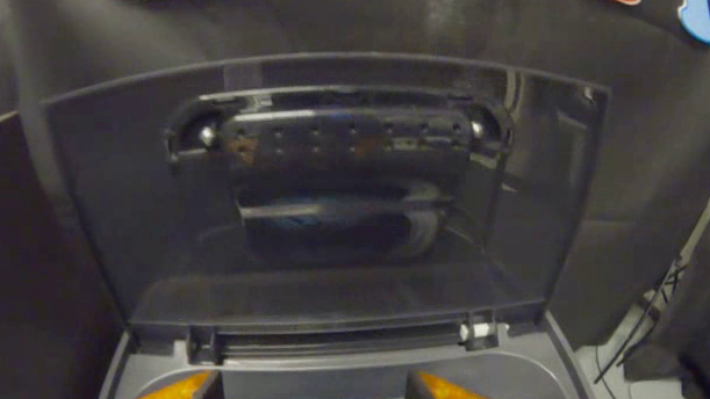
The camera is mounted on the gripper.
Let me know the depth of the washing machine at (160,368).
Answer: It's 230 mm away.
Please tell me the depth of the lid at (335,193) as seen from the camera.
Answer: Roughly 211 mm.
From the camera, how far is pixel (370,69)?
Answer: That's 178 mm.
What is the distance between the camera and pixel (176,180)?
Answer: Roughly 198 mm from the viewpoint.
